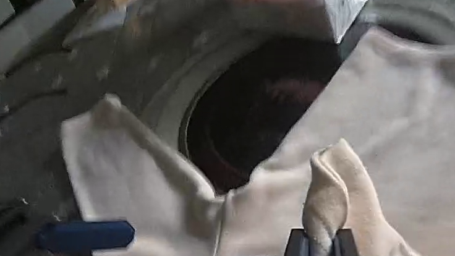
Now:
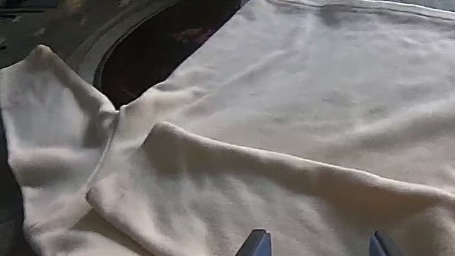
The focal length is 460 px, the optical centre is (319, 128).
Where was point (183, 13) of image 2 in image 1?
[272, 60]
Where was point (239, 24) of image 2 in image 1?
[348, 82]
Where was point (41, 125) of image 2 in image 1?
[121, 201]
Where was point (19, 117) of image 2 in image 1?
[93, 189]
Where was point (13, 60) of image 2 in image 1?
[76, 109]
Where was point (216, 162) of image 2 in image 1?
out of view
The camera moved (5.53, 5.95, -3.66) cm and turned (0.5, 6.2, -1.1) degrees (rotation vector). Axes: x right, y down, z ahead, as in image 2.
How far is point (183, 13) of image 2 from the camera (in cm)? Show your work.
Same point in image 1: (272, 60)
Lens distortion: too large to triangulate
Estimated depth ≈ 46.3 cm
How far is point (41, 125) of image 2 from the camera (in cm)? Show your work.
Same point in image 1: (121, 201)
Lens distortion: too large to triangulate
Estimated depth ≈ 34.4 cm
